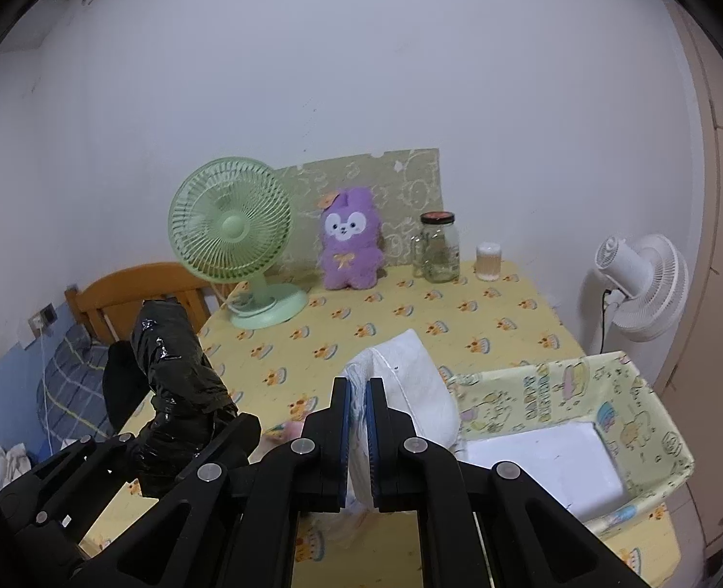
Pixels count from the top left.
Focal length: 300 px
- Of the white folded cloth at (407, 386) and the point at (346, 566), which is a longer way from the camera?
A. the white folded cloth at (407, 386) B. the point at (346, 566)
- B.
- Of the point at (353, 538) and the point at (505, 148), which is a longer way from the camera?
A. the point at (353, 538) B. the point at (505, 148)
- B.
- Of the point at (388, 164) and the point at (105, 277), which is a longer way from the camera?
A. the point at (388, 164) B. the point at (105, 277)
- B.
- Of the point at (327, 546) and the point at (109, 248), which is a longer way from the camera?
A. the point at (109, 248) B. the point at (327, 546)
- A.
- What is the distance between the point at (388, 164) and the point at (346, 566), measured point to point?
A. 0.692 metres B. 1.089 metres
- A.
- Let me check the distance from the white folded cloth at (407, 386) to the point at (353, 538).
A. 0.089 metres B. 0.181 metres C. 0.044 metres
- B.
